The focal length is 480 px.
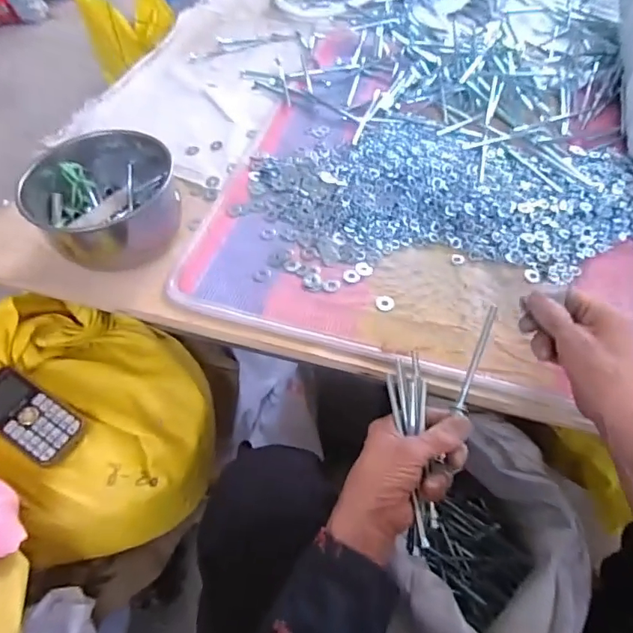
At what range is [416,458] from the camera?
0.388 metres

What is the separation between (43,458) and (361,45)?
0.788m

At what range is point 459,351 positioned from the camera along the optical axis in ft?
1.567

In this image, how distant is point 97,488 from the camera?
19.46 inches

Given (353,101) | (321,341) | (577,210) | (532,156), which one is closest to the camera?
(321,341)

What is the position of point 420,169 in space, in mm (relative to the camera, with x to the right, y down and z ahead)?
(129, -182, 583)

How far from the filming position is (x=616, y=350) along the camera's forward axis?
0.359 metres

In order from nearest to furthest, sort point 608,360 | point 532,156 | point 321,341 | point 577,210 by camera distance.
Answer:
point 608,360 < point 321,341 < point 577,210 < point 532,156

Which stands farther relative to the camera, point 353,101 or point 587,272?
point 353,101

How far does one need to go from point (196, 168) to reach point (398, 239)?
0.996 ft

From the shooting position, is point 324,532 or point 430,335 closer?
point 324,532

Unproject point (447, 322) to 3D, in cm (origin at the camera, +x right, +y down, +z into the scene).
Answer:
(13.8, 0.6, 49.9)

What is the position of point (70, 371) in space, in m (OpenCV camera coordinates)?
(-0.274, 0.061, 0.538)

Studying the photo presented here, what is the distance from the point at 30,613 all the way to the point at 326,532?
33.6cm

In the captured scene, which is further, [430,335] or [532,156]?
[532,156]

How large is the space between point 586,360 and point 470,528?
1.347 ft

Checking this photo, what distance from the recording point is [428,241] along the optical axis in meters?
0.562

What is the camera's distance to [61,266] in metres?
0.605

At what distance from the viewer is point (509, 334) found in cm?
48.9

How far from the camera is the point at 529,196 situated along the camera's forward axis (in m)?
0.576

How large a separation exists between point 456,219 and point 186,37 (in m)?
0.648

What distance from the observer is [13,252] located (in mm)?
573

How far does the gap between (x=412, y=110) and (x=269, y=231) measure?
0.311 meters
